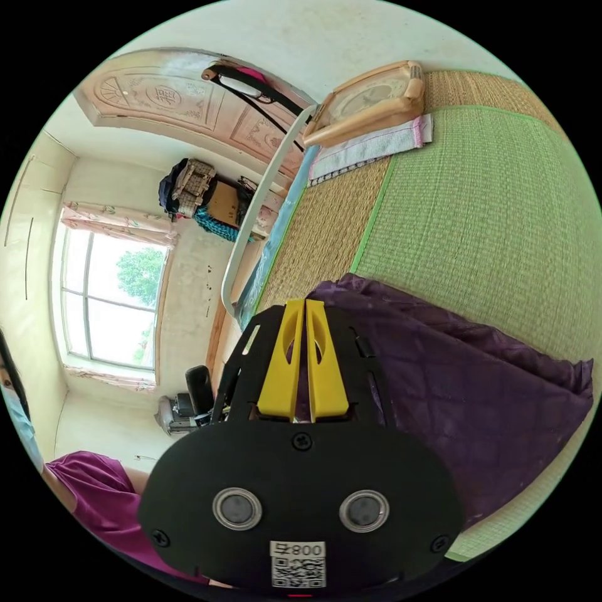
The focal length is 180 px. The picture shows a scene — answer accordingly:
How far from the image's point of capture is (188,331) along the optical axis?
301.8cm

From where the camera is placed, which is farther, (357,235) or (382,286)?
(357,235)

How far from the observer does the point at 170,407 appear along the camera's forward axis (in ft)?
9.914

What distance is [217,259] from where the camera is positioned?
9.406ft

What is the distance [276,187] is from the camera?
71.93 inches

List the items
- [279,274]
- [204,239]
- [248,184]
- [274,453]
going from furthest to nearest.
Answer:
[204,239], [248,184], [279,274], [274,453]

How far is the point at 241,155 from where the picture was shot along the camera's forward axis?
1.397 m

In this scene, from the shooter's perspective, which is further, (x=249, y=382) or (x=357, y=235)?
(x=357, y=235)

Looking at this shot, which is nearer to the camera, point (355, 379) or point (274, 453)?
point (274, 453)

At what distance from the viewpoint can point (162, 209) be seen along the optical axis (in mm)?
1928

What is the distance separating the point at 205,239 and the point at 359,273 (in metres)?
3.074

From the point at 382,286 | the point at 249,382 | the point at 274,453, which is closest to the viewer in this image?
the point at 274,453

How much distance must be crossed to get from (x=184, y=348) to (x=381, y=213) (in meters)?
3.949

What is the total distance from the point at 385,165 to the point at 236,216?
7.245 ft

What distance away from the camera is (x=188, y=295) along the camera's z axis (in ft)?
9.199

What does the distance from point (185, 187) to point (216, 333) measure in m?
2.722

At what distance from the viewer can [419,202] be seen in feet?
0.844

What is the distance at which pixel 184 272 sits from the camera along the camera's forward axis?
2628 millimetres

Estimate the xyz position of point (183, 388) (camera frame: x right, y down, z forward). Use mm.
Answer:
(-2845, 1920, 3324)

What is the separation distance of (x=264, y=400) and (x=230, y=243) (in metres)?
3.267

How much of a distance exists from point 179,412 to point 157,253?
10.724 ft

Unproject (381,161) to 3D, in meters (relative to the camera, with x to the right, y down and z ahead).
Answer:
(0.192, -0.362, 0.328)

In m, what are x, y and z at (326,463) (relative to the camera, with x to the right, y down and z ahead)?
(0.006, 0.046, 0.039)
